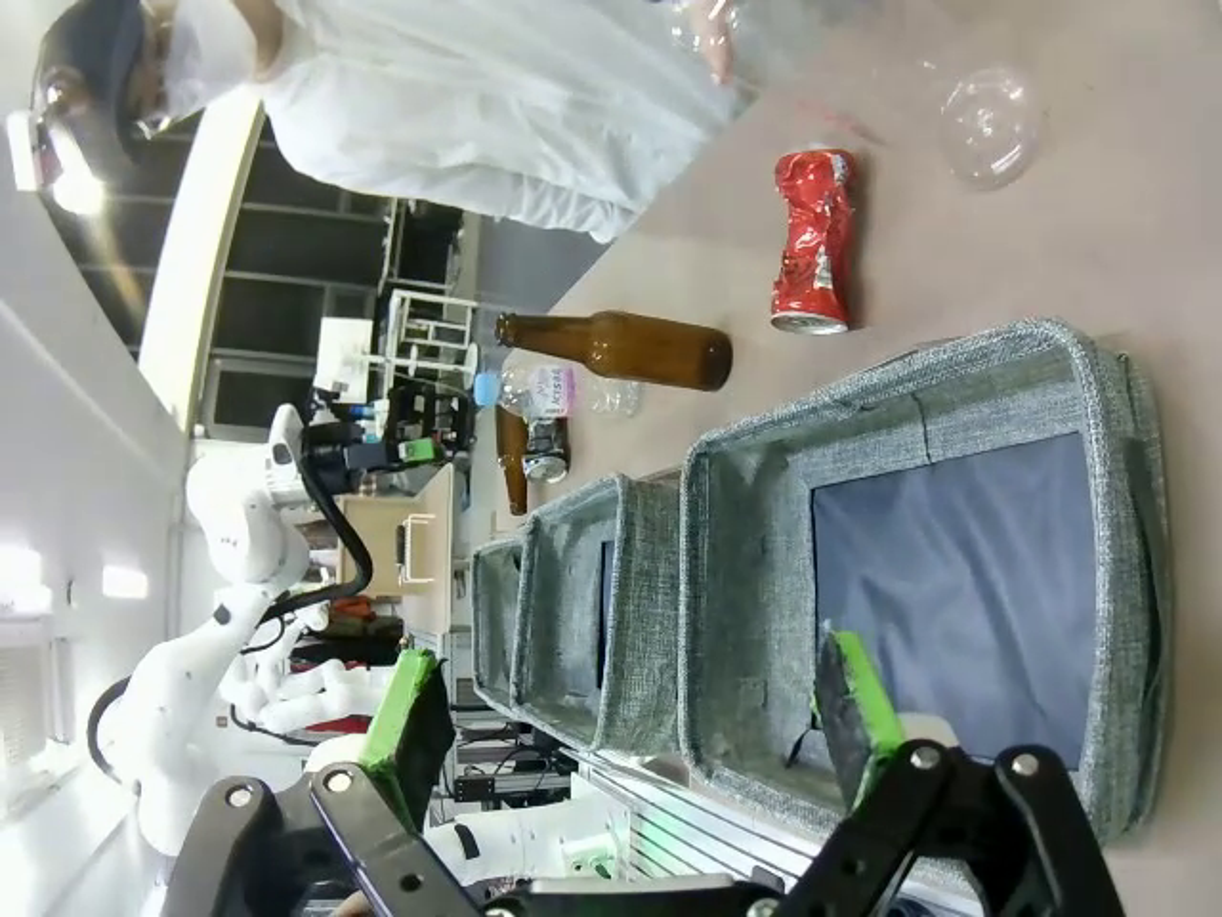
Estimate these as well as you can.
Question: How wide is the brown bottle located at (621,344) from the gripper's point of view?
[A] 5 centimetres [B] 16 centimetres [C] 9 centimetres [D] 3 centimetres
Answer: [A]

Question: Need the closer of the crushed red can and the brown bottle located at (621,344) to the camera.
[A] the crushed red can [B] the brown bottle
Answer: [A]

